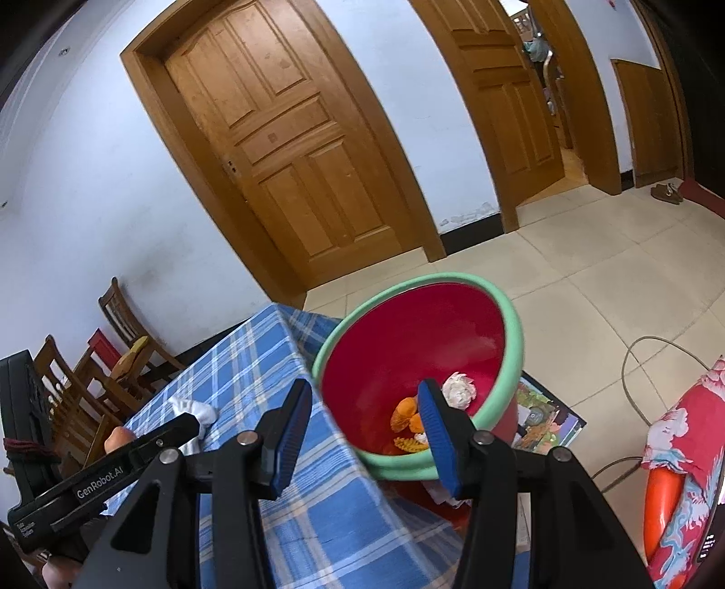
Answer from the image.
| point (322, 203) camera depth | 1.441 m. |
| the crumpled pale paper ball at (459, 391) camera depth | 0.436 m. |
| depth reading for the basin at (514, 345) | 0.214 m. |
